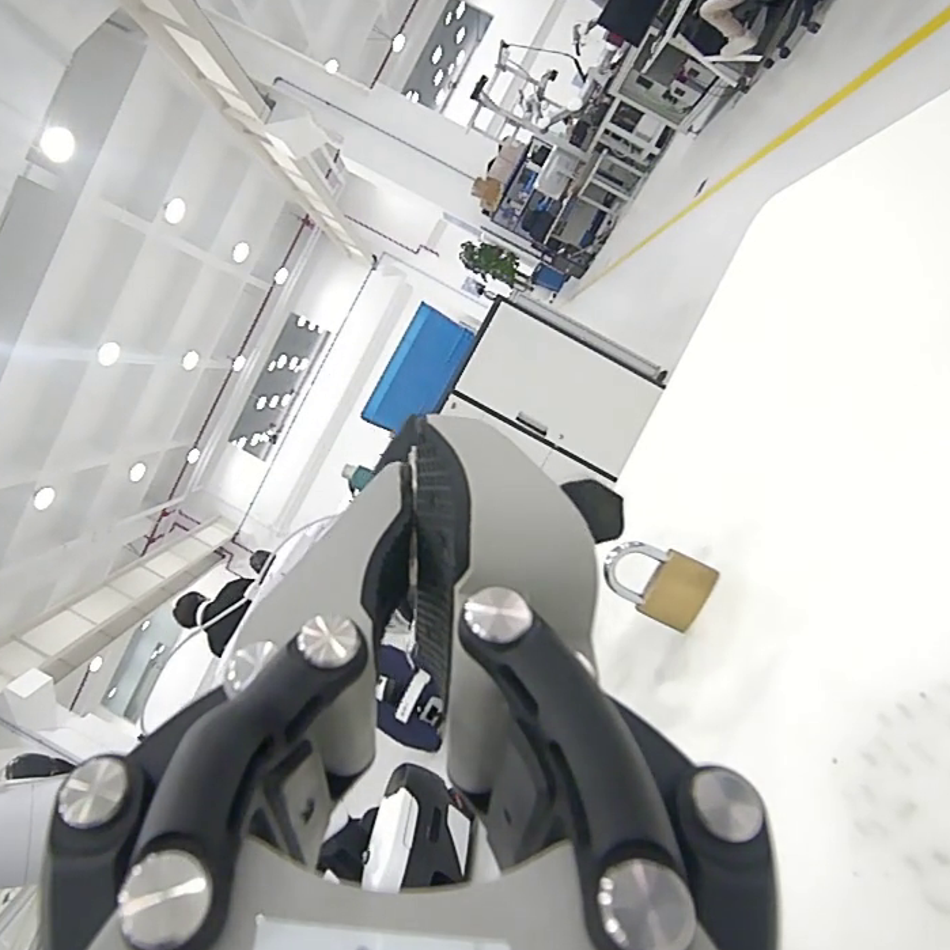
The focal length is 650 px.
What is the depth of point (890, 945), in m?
0.185
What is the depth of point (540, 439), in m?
2.319
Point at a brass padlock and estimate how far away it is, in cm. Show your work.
Position in the image: (678, 586)
Opposite edges: (640, 611), (670, 551)
Apparent size = sqrt((670 - 640)^2 + (611 - 551)^2) = 67 px
True size: about 4.1 cm
Distance = focal length * true size / apparent size = 650 * 4.1 / 67 = 39.8 cm
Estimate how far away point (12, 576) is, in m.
5.437
